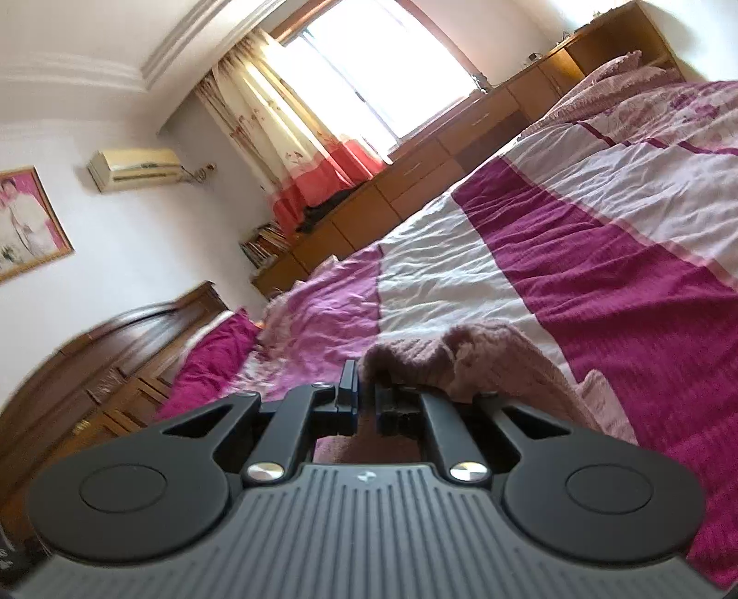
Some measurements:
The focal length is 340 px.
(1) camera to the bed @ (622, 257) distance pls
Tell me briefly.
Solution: From the lens, the bed @ (622, 257) is about 0.33 m away.
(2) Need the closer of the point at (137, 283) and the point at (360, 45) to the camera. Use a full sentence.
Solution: Of the point at (137, 283) and the point at (360, 45), the camera is closer to the point at (137, 283).
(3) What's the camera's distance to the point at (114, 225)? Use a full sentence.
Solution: Relative to the camera, the point at (114, 225) sits at a depth of 1.68 m.
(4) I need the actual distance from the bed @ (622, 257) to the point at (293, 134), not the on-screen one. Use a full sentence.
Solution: The 3D distance between the bed @ (622, 257) and the point at (293, 134) comes to 2.60 m.
